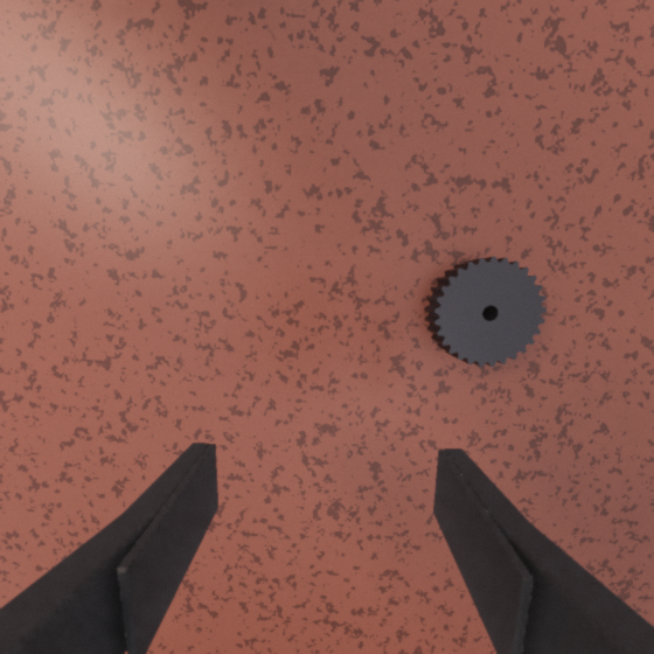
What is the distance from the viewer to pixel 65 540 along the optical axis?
0.512 ft

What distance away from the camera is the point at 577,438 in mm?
144

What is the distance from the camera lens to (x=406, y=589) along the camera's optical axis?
15.7cm

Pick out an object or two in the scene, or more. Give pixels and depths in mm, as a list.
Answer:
- gear (501, 317): 122 mm

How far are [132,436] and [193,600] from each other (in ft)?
0.338

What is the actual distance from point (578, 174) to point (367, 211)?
0.096 m

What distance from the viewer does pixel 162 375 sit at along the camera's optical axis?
142 millimetres

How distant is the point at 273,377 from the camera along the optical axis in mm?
142

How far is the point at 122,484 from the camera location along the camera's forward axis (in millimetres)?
151

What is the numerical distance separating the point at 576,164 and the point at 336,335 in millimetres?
132

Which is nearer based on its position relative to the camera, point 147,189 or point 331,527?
point 147,189

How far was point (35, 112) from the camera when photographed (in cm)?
12.6

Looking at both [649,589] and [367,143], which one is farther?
[649,589]

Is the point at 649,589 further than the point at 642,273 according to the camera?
Yes

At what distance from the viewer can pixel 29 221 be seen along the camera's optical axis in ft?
0.435

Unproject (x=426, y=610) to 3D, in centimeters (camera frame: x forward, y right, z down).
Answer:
(15.9, 5.6, 16.0)

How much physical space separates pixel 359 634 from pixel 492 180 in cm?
25.2

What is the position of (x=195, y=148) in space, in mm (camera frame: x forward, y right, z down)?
(127, -59, -80)
